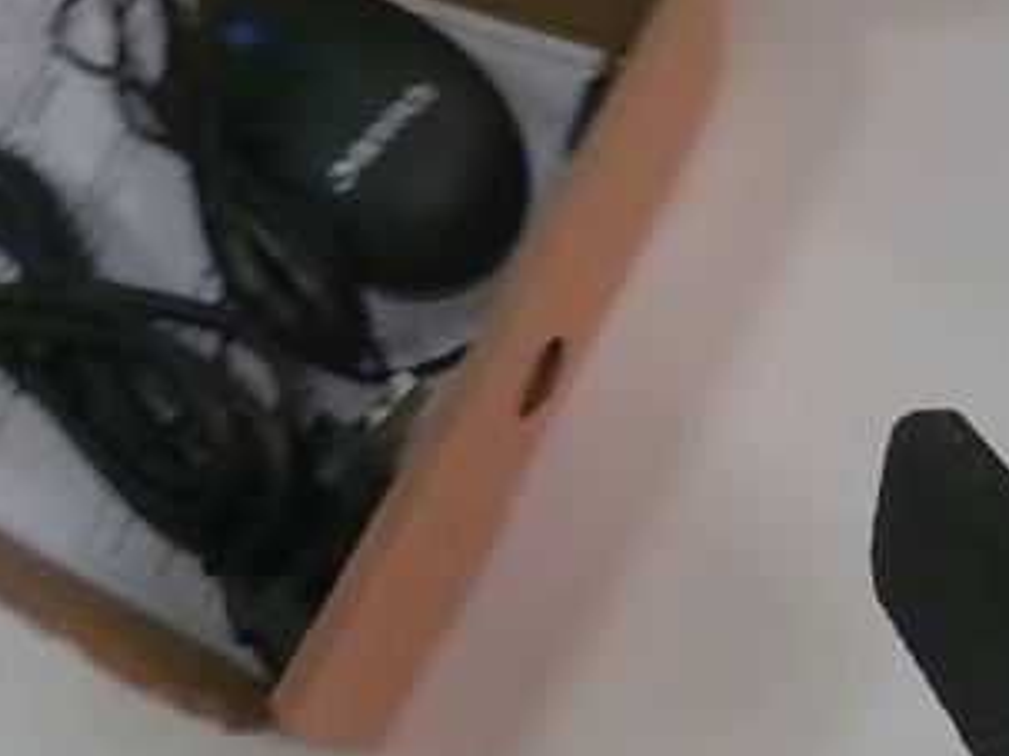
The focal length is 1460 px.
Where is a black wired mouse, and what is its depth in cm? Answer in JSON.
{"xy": [377, 121], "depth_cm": 32.7}
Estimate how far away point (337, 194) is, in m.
0.328
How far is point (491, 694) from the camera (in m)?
0.321
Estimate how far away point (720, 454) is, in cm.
32.0
